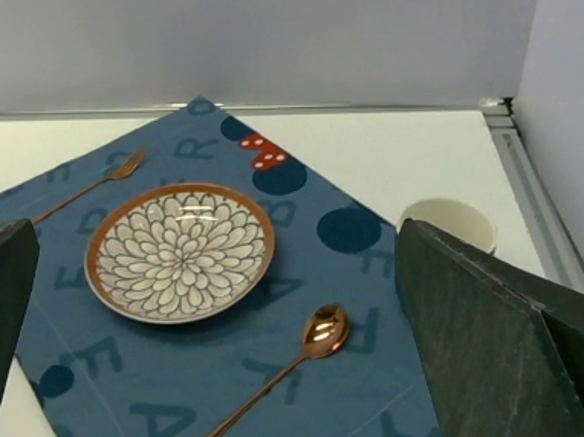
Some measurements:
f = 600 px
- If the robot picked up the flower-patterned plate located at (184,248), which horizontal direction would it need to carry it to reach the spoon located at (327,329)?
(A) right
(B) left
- A
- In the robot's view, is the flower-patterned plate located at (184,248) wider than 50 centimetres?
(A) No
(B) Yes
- A
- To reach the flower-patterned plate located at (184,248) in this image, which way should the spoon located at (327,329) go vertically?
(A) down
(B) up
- B
